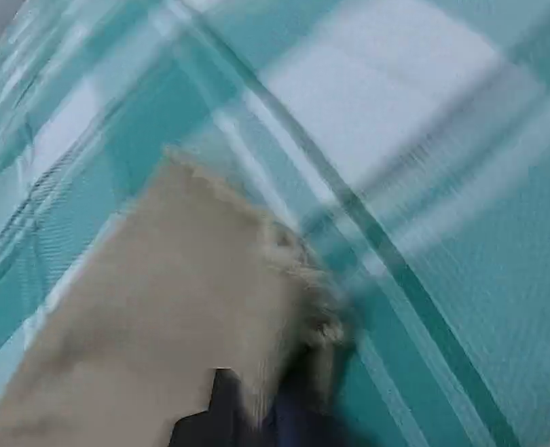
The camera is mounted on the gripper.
Operator: Is the camera closer to the surface at <1, 403> than to the surface at <289, 369>?
Robot: nope
Operator: So which is further, the surface at <285, 30> or the surface at <487, 382>? Tell me briefly.
Robot: The surface at <285, 30>, it's more distant.
Operator: Could you estimate how far the surface at <537, 121> is from the camera? Tell me briefly.
Robot: Its depth is about 11.5 cm.
Operator: Nearer to camera: the surface at <159, 103>, or the surface at <115, 397>? Tell me briefly.
Robot: The surface at <115, 397> sits closer.
Operator: Give me the direct distance from the surface at <289, 369> to the surface at <537, 121>. Tell me briefly.
Robot: Somewhere around 11.3 cm.
